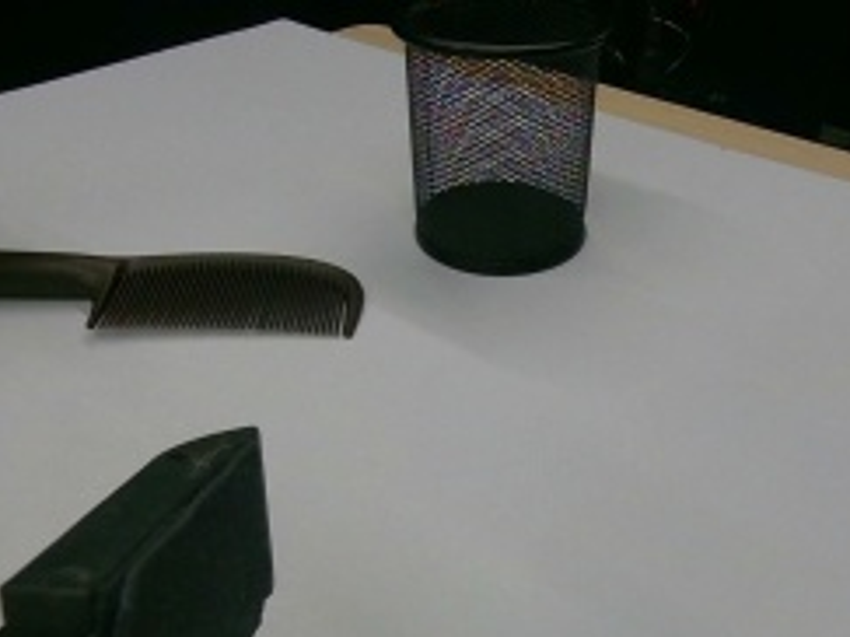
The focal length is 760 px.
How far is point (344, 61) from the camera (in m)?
0.550
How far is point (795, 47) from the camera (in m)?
1.774
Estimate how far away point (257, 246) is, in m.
0.359
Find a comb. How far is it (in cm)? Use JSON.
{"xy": [267, 292], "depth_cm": 32.3}
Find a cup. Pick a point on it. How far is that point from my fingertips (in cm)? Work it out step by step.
Where the fingertips would meet: at (569, 463), depth ≈ 11.2 cm
Cup: at (501, 54), depth ≈ 27.6 cm
Ahead = object depth − fingertip depth = 27.6 − 11.2 = 16.4 cm
Right of the fingertips ≈ -1.1 cm
Down from the fingertips ≈ -13.9 cm
Straight-line distance = √(ahead² + right² + down²) = √(16.4² + (-1.1)² + (-13.9)²) = 21.5 cm
